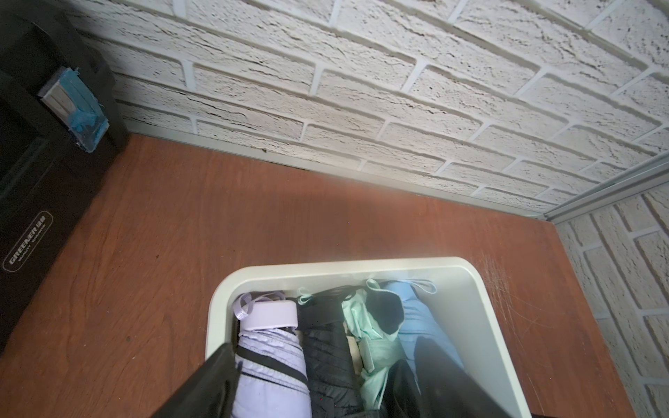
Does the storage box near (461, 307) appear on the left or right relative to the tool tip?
right
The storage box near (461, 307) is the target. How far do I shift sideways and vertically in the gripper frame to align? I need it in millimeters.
right by 163 mm, down by 139 mm
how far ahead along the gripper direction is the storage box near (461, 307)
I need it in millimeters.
approximately 149 mm
